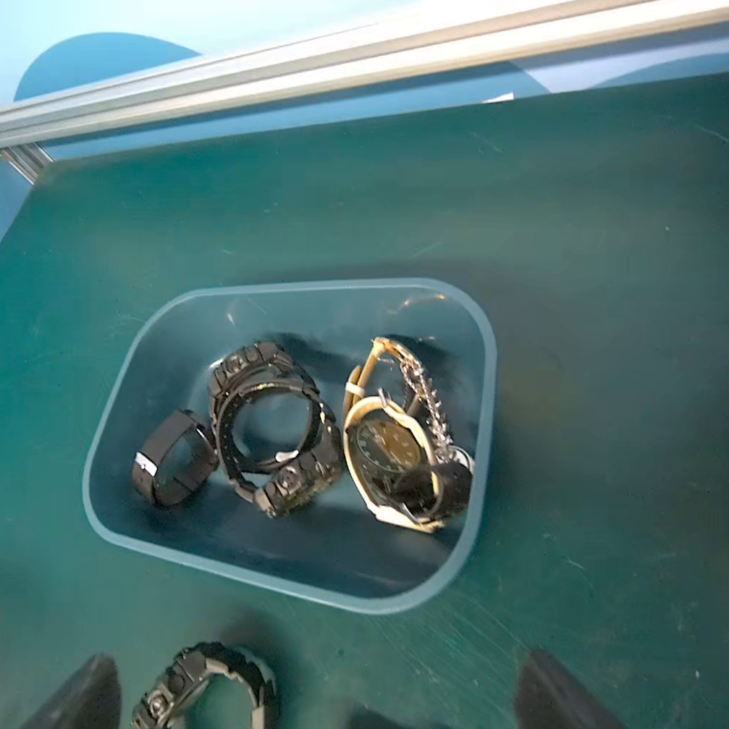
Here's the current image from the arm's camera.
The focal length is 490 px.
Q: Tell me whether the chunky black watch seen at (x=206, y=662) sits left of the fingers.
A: yep
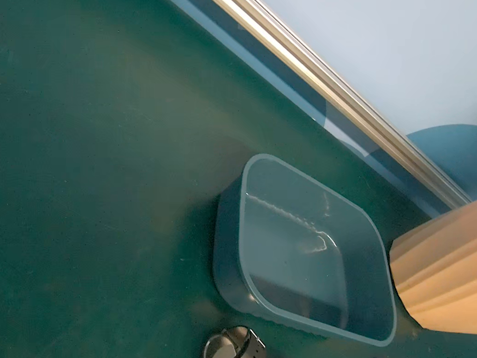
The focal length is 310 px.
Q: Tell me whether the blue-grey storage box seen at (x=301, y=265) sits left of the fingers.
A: nope
